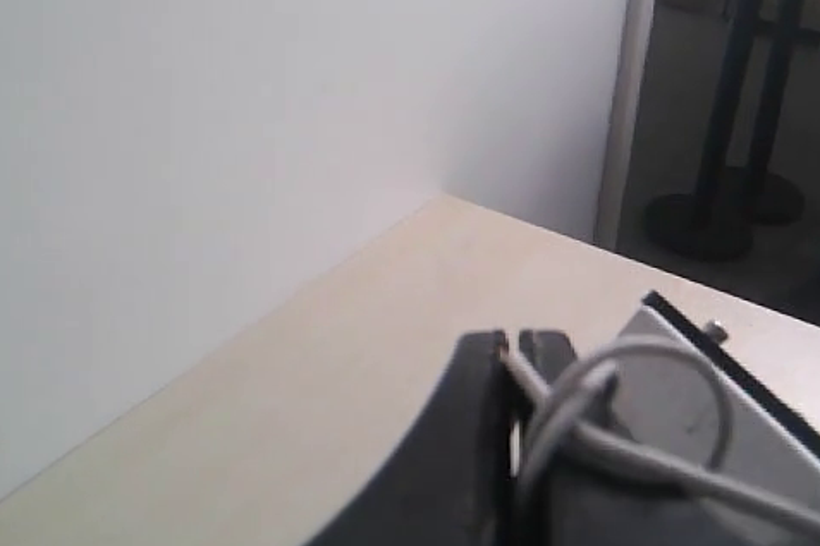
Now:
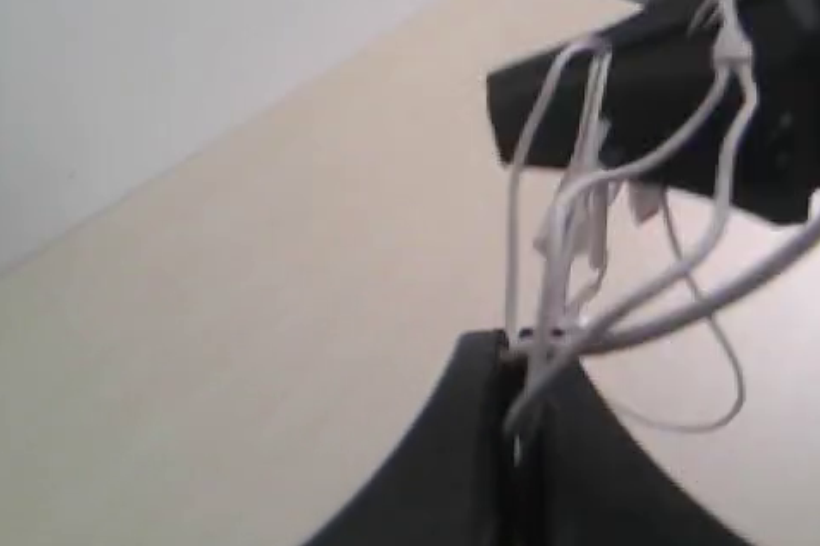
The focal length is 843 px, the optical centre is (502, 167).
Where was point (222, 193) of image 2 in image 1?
[139, 463]
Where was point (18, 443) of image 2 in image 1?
out of view
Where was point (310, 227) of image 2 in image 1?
[229, 496]
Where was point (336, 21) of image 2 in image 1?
[268, 272]
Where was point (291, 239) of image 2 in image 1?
[207, 511]
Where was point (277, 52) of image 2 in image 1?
[206, 308]
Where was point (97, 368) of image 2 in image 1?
out of view
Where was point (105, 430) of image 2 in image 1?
out of view
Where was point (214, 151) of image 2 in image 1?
[135, 417]
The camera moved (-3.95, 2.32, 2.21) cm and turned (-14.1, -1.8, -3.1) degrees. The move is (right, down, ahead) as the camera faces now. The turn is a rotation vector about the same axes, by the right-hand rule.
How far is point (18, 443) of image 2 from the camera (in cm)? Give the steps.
Match in image 1: out of view, so can't triangulate
Depth by eye: about 46.3 cm
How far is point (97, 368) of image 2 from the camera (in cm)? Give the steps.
Match in image 1: out of view, so can't triangulate
Depth by eye: about 50.4 cm
